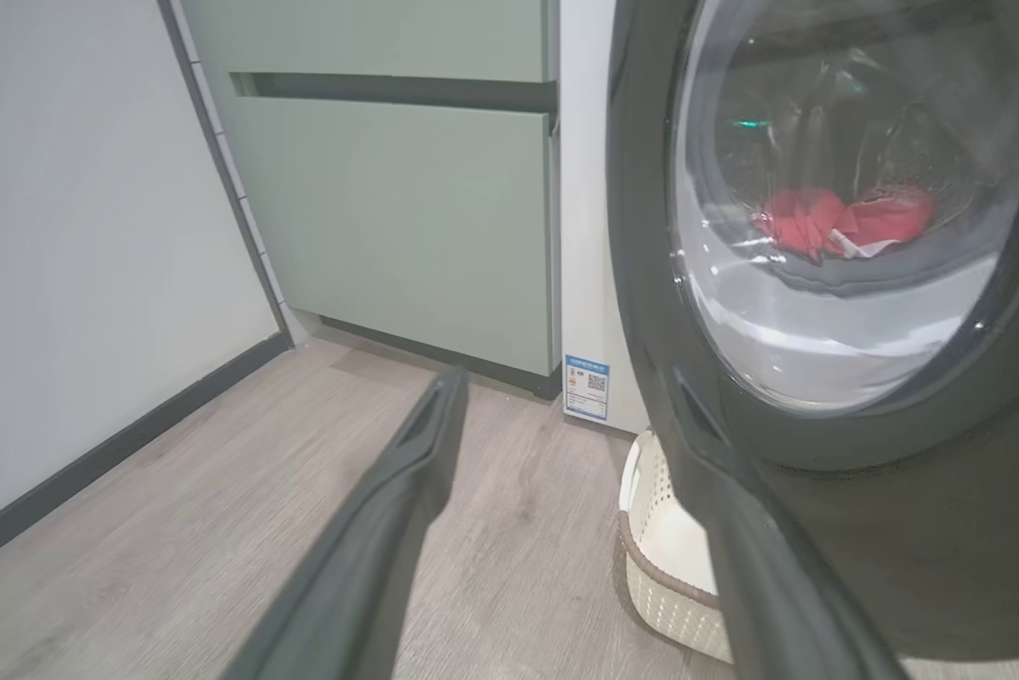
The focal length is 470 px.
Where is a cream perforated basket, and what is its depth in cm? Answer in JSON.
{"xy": [672, 586], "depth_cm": 42.1}
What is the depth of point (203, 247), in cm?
79.1
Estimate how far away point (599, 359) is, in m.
0.69
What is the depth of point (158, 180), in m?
0.70
